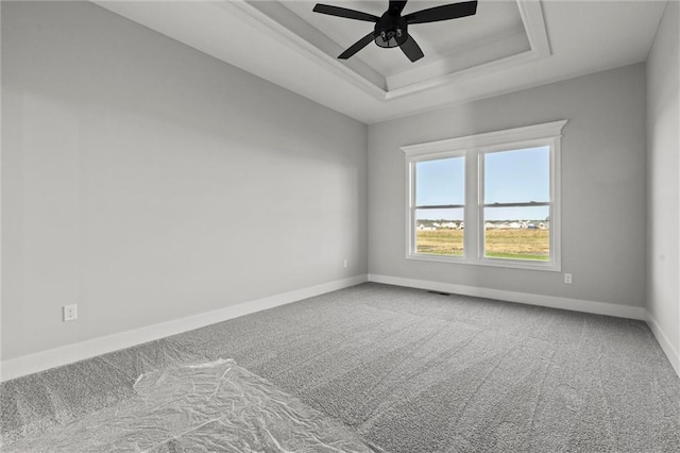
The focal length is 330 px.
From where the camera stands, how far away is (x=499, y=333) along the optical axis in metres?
3.15

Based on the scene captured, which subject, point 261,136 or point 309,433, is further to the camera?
point 261,136

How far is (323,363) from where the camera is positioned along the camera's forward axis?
2508mm

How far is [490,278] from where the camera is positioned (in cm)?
452

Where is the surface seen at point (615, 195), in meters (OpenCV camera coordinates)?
(3.09, -0.35, 3.66)

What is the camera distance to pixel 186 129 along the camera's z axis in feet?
10.6

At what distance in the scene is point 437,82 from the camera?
414 centimetres

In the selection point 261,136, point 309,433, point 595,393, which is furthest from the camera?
point 261,136

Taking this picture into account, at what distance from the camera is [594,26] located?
2.94 meters

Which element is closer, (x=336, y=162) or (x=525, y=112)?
(x=525, y=112)

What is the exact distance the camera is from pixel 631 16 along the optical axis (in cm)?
280

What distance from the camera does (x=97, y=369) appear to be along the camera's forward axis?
7.79 ft

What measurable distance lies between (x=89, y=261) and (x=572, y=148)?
511 centimetres

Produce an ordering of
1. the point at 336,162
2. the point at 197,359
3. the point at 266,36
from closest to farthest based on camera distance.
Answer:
the point at 197,359, the point at 266,36, the point at 336,162

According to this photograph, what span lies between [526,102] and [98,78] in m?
4.67

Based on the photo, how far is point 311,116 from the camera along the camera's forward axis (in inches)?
185

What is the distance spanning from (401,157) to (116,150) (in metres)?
3.93

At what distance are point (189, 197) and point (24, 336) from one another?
1.61 metres

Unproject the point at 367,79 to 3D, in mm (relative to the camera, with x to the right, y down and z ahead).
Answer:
(355, -1930, 4277)

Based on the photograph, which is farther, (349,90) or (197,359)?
(349,90)

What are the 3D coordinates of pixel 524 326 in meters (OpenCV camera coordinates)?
(1.88, 1.02, 3.32)

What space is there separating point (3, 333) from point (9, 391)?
41 cm

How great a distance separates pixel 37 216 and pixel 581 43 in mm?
4940
